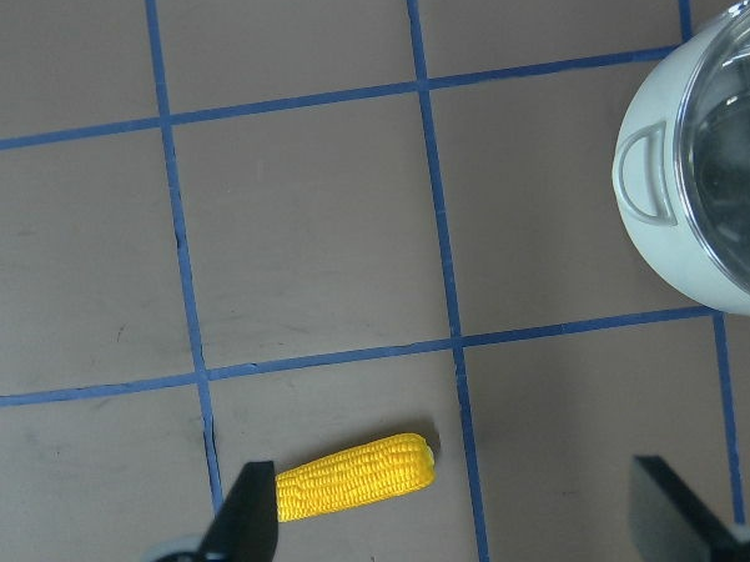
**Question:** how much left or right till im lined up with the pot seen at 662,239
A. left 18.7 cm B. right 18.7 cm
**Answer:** B

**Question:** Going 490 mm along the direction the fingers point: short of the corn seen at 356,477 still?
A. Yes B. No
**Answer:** B

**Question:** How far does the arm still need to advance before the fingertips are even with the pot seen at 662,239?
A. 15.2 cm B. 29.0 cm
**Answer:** B

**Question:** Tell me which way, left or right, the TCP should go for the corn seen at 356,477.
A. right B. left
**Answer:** B

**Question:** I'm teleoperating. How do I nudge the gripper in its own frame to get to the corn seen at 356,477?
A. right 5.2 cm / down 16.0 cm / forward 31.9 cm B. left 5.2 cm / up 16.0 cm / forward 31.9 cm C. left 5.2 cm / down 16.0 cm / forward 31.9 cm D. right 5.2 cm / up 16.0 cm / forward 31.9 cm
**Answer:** C

